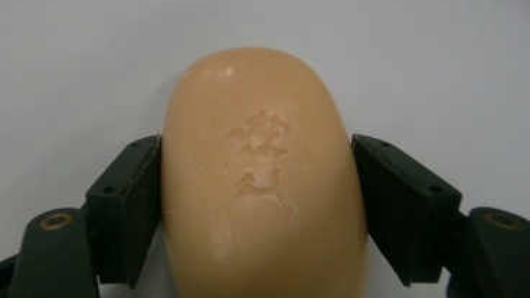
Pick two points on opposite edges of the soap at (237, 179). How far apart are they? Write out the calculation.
Actual span ≈ 5.2 cm
Opposite edges: (162, 179), (357, 179)
Span in the image = 357 - 162 = 195 px
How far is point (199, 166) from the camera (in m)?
0.078
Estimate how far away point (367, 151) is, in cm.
8.6
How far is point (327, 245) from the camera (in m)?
0.072
